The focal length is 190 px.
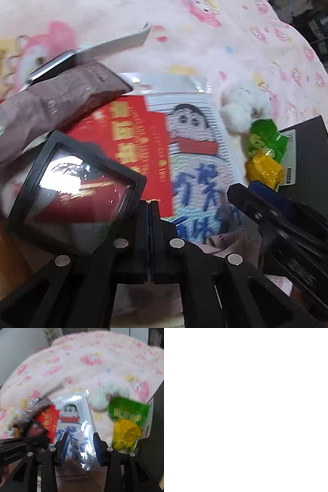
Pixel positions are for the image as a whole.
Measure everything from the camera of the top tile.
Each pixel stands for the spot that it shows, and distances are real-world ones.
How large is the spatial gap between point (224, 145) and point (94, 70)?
144mm

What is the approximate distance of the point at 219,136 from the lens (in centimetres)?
18.7

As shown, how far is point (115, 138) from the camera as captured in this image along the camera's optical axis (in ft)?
0.440

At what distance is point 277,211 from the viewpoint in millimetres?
112

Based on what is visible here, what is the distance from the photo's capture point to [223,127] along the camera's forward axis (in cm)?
19.8

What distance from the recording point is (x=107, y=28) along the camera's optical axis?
13.4 centimetres

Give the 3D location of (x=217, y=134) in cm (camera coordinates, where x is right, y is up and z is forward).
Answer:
(5.5, 3.0, 18.6)

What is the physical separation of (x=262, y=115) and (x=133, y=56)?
0.576 feet

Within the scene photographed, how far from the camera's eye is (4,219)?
3.27 inches

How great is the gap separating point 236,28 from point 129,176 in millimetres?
350

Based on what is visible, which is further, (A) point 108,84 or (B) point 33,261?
(A) point 108,84

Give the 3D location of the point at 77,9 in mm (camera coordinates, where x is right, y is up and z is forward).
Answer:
(-73, 137, 110)

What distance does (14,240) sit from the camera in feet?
0.276

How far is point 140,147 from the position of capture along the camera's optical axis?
143mm

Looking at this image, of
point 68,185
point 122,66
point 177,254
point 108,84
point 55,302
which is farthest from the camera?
point 122,66

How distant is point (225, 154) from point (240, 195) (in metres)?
0.059

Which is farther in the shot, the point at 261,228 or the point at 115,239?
the point at 261,228

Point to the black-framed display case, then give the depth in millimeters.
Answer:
(76, 191), 106 millimeters
